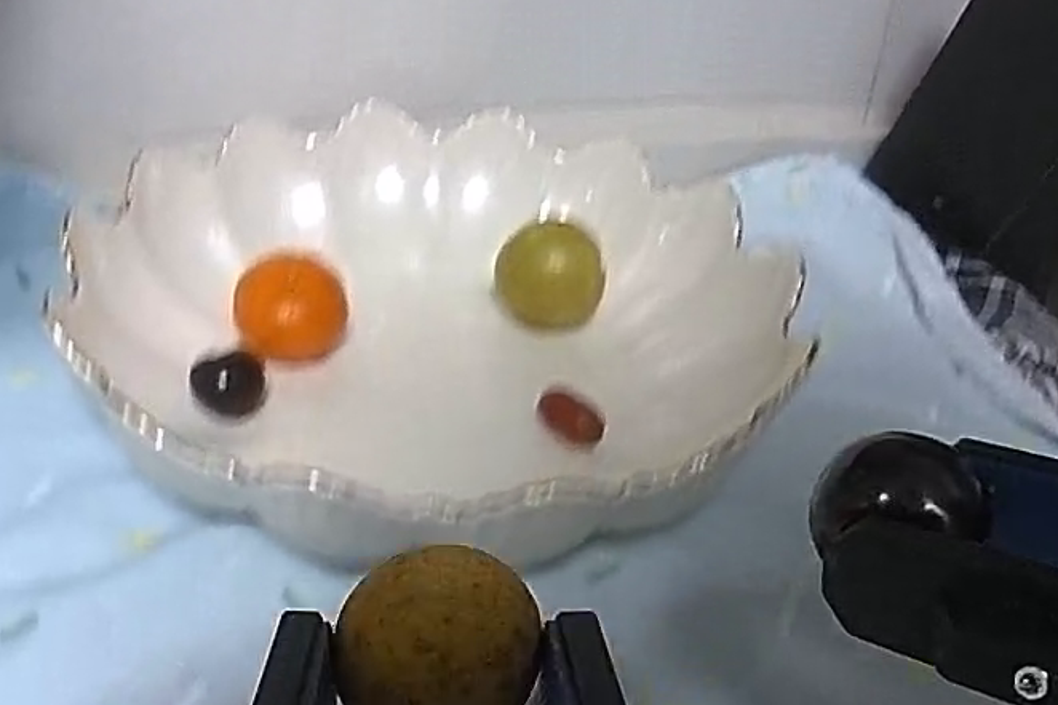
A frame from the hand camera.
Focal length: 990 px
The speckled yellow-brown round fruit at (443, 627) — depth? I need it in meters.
The camera is 0.114 meters from the speckled yellow-brown round fruit at (443, 627).
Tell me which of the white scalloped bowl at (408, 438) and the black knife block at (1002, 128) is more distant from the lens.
The farther one is the black knife block.
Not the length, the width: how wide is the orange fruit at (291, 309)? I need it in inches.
It's about 1.8 inches across.
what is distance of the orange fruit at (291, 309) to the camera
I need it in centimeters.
Looks like 38.4 centimeters.
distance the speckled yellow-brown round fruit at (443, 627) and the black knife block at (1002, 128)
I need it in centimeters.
Approximately 51.5 centimeters.
